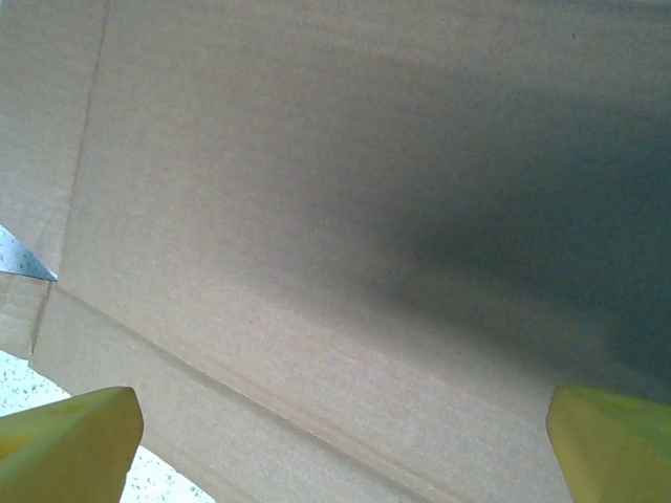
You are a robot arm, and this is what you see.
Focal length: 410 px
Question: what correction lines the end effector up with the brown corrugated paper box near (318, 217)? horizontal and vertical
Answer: 0.9 cm to the left, then 1.8 cm up

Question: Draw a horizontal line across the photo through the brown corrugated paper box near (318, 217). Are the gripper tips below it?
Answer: yes

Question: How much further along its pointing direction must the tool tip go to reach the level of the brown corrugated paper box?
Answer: 7.2 cm

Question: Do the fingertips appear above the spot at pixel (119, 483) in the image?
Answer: yes

